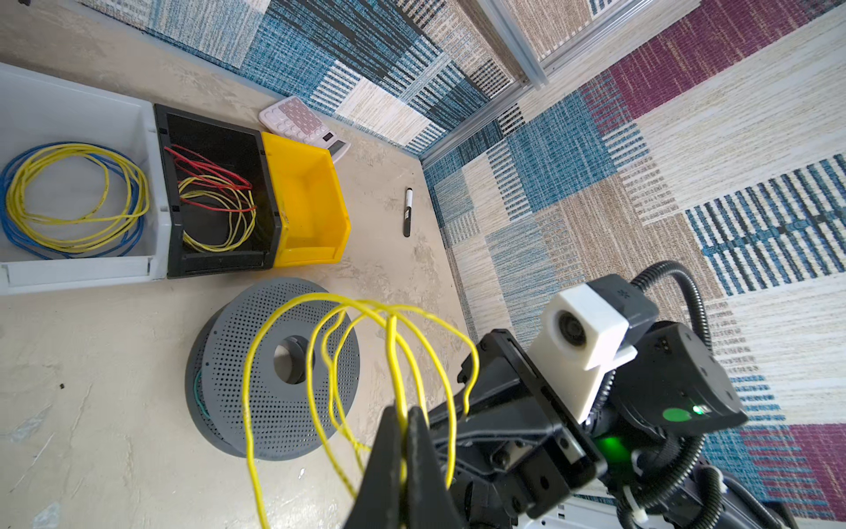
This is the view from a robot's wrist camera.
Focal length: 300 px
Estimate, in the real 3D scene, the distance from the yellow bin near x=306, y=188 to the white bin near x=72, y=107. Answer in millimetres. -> That's roughly 297 millimetres.
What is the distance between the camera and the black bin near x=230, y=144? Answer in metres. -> It's roughly 0.416 metres from the lens.
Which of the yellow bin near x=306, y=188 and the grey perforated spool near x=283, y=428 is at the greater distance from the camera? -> Farther: the yellow bin
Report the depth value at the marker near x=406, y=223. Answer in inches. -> Roughly 29.4 inches from the viewpoint.
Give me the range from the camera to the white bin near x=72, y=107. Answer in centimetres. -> The camera is 29.8 centimetres from the white bin near x=72, y=107.
